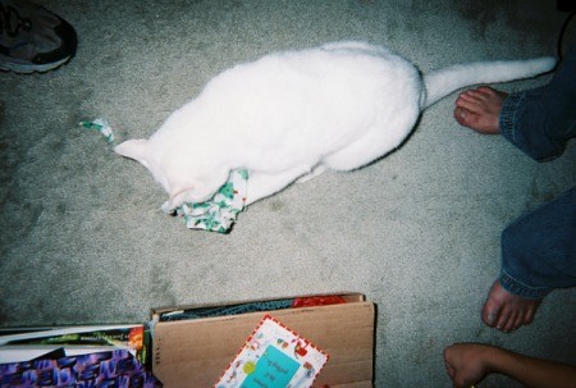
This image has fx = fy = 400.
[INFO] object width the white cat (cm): 20.2
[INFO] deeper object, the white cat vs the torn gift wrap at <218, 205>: torn gift wrap
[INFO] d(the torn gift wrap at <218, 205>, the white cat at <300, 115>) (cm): 24.7
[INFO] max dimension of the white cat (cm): 72.9
